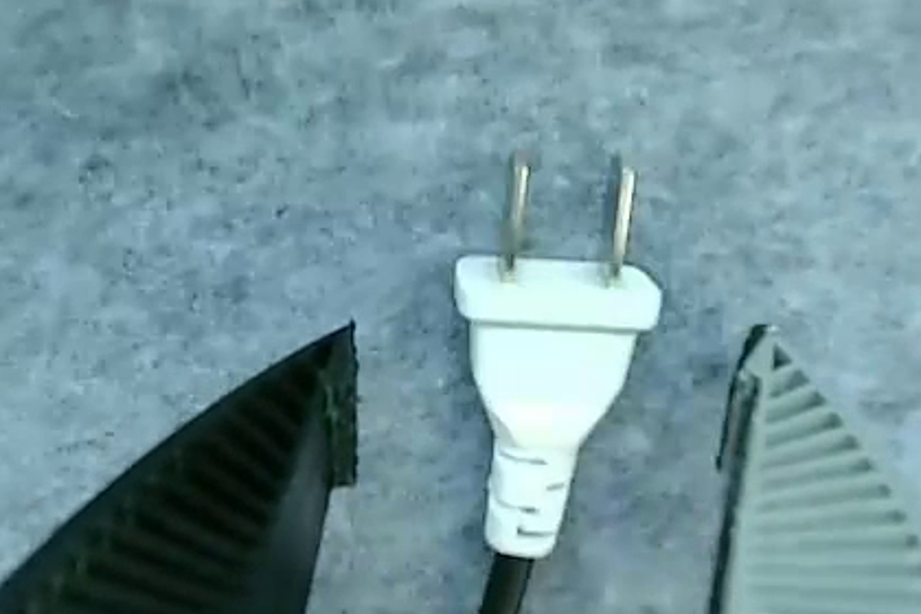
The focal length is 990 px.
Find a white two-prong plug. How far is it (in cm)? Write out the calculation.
Pixel: (555, 323)
Endpoints: (473, 364), (634, 344)
Size in the image = √((634 − 473)² + (364 − 344)²) = 162 px
Real size ≈ 2.0 cm
Depth = focal length × real size ÷ size in the image = 990 × 2.0 ÷ 162 = 12.2 cm
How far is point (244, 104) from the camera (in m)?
0.121
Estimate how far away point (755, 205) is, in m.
0.120
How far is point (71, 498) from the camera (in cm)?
13.9
